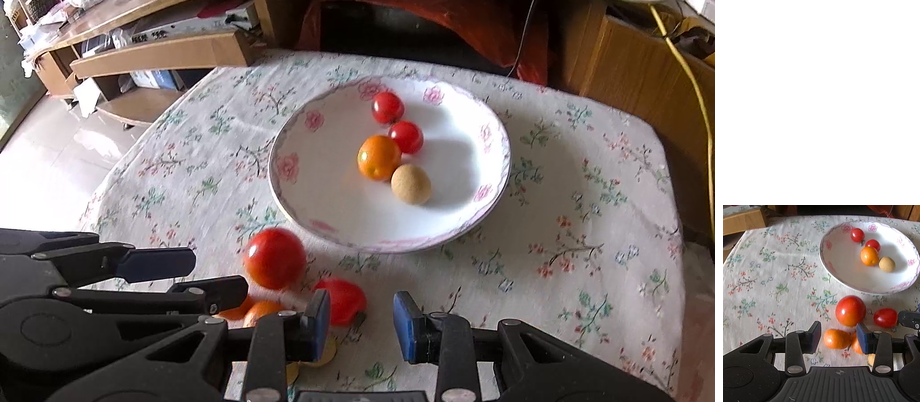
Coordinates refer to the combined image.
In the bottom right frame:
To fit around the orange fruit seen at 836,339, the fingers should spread 0.035m.
